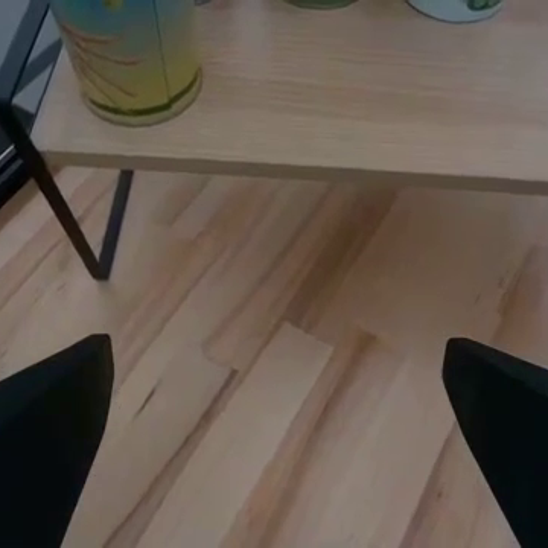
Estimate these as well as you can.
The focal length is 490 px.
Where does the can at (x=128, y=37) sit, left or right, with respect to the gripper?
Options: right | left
left
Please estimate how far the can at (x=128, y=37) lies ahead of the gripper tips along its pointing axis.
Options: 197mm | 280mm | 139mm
139mm
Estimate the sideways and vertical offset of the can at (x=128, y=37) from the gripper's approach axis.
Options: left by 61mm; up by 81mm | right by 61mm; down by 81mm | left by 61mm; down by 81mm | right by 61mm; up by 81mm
left by 61mm; up by 81mm
